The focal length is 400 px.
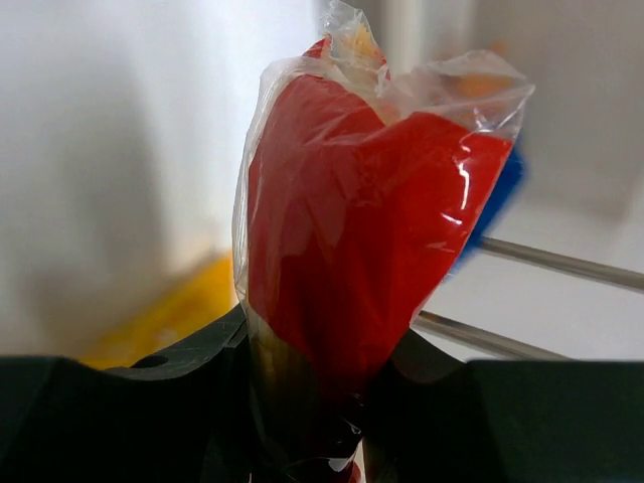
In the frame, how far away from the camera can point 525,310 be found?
0.67 meters

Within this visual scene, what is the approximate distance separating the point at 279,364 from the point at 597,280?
0.64 metres

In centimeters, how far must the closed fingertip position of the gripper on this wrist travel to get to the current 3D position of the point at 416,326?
33.9

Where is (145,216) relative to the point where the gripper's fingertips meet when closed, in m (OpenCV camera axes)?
(-0.082, -0.029, 0.037)

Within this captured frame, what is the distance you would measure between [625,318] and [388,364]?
2.254ft

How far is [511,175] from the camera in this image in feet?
1.15

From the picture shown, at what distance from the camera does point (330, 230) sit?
0.231ft

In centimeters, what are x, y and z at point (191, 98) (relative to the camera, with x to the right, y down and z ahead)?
(-6.8, -6.9, 19.2)

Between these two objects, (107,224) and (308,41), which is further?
(308,41)

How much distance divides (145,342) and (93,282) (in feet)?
0.13

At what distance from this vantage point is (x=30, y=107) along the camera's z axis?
0.13 m

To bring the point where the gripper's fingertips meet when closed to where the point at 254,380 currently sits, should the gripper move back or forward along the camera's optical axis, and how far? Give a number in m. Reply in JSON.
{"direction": "back", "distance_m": 0.059}

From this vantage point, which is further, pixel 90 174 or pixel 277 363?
pixel 90 174

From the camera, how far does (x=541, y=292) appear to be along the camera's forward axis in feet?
2.08

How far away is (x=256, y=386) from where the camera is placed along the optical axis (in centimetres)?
8.9

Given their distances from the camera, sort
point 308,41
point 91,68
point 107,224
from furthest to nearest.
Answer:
point 308,41
point 107,224
point 91,68

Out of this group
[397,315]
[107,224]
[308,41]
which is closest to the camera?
[397,315]

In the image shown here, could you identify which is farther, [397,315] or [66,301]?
[66,301]

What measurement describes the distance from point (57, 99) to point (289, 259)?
124 millimetres

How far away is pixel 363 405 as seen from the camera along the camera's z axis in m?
0.08

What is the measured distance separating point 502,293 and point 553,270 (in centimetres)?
10.9

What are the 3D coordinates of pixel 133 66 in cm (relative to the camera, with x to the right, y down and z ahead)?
(-8.2, -7.1, 16.2)

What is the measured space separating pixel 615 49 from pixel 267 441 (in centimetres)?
48.3

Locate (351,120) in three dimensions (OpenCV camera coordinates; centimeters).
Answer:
(0.4, -2.3, 7.6)

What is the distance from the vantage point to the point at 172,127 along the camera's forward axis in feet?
0.61

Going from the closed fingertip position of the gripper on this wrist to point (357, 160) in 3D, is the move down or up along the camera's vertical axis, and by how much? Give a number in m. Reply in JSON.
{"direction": "up", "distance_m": 0.033}

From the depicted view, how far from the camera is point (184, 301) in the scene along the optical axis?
217 mm
